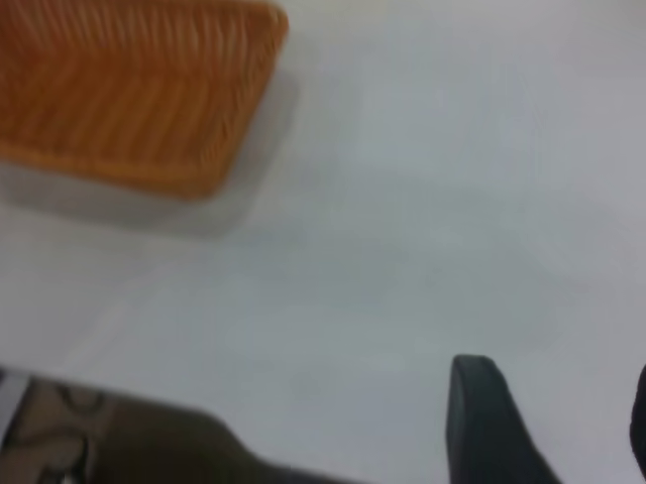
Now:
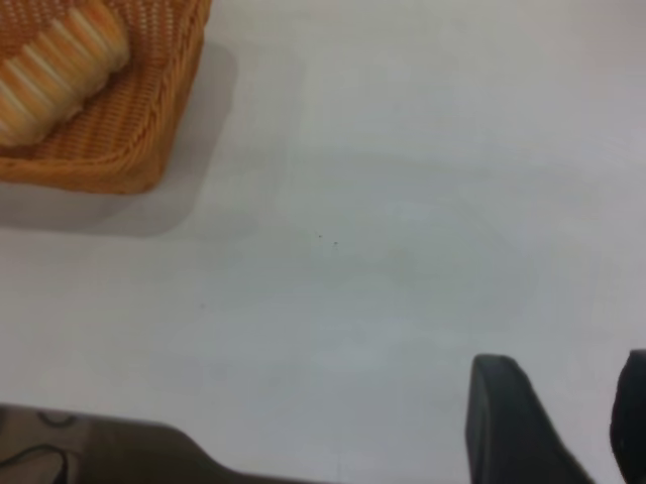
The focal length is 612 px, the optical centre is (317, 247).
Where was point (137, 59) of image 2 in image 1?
[210, 78]
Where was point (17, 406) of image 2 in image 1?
[69, 381]
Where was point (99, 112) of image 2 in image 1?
[171, 122]
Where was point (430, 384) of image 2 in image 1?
hidden
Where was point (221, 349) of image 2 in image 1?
[259, 350]
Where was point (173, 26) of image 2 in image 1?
[247, 51]
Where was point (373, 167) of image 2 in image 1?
[418, 198]
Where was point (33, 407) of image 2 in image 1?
[84, 384]
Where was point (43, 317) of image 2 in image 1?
[101, 302]
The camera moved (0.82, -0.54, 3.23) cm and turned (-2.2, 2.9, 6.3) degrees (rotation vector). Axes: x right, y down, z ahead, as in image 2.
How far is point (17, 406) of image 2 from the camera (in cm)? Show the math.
Match in image 1: (69, 381)
Lens distortion: small
Corrected for the turn = (69, 381) rotated by (2.2, -2.9, -6.3) degrees = (50, 388)
Disparity in x = 50 − 17 = 33 px
Pixels from centre = 50 − 317 = -267 px
Depth = (focal length × move right − pixels from centre × move ahead) ÷ disparity = (612 × 0.82 − (-267) × 3.23) ÷ 33 = (501.84 − (-862.41)) ÷ 33 = 1364.25 ÷ 33 = 41.3 cm
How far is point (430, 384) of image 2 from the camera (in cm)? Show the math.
Match in image 1: hidden, so can't triangulate
Depth ≈ 41.0 cm
